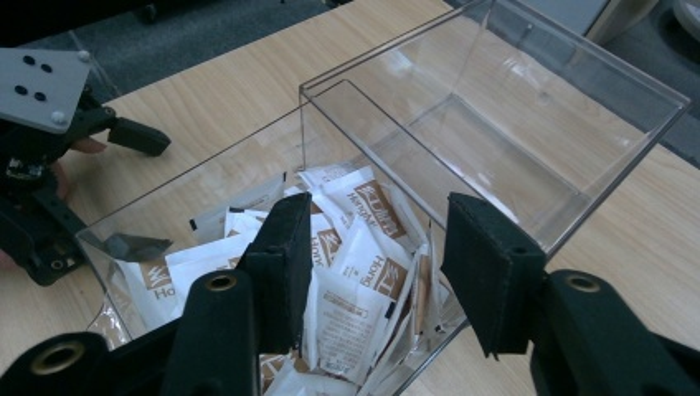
Depth to the spot at [213, 50], please. Use meters.
It's about 1.142 metres away.
Which is nearer to the camera, would you say: the spot at [159, 55] or the spot at [233, 221]?
Pretty sure it's the spot at [233, 221].
Depth estimate for the spot at [418, 322], please. Use meters.
The depth is 0.184 metres.
Looking at this photo, is the spot at [435, 20] farther from the camera than the spot at [647, 225]?
no
distance from camera to the spot at [139, 157] in meters?
Around 0.302 metres.
